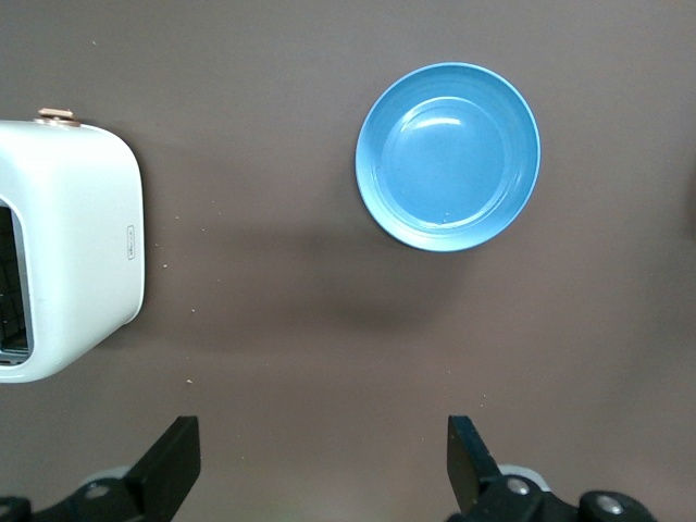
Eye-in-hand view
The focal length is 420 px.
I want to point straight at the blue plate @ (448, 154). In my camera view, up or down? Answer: Go up to aim at the blue plate.
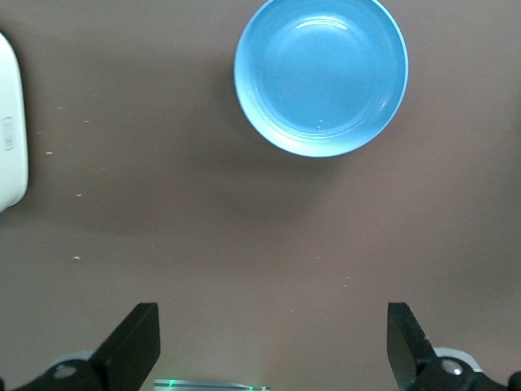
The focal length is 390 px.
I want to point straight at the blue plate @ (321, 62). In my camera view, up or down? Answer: Go up to aim at the blue plate.
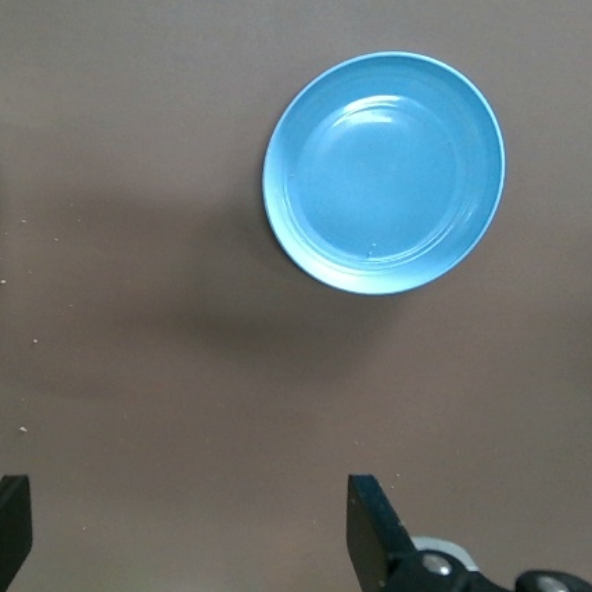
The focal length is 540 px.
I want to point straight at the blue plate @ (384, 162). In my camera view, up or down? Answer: Go up to aim at the blue plate.
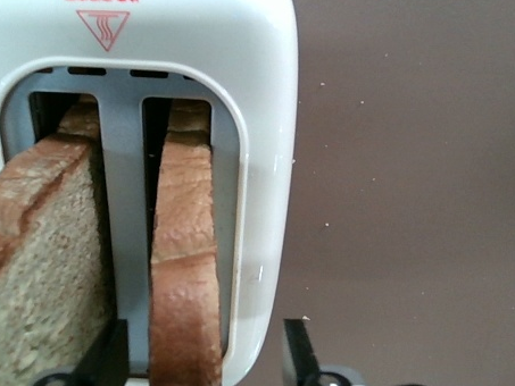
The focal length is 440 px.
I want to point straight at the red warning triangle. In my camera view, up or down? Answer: Go up to aim at the red warning triangle.
